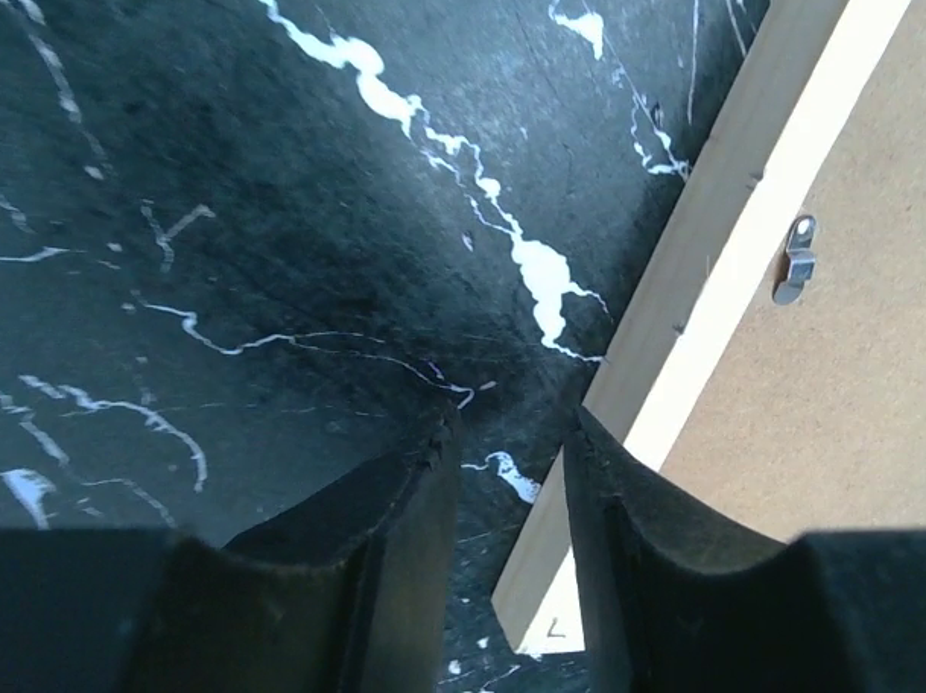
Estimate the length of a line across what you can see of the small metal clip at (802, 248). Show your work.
Actual size ≈ 2.3 cm
Opposite edges: (788, 303), (811, 217)
Size in the image = √((811 − 788)² + (303 − 217)²) = 89 px
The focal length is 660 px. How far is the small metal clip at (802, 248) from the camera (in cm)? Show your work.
Distance from the camera = focal length × actual size ÷ size in the image = 660 × 2.3 ÷ 89 = 17.1 cm
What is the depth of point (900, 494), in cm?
24.7
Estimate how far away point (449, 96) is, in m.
0.121
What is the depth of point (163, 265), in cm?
11.5
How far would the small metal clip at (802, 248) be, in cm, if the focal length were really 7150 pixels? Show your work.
Distance from the camera = focal length × actual size ÷ size in the image = 7150 × 2.3 ÷ 89 = 184.8 cm
